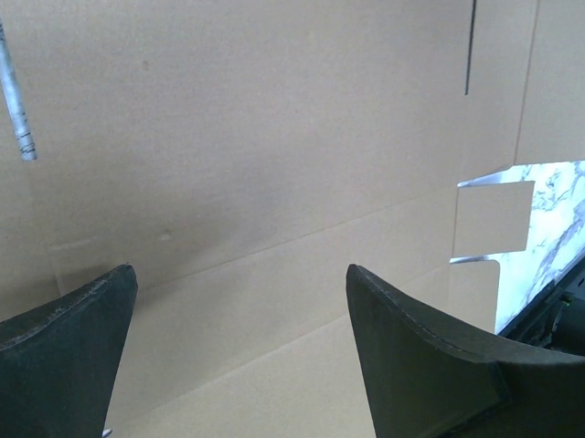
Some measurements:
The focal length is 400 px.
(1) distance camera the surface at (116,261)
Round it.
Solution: Around 6 in.
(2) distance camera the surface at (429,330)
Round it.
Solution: Around 3 in.
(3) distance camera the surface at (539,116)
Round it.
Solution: Around 14 in.
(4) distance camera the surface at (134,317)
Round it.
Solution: Around 6 in.
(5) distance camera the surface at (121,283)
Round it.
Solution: Around 5 in.
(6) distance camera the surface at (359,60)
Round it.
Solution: Around 8 in.
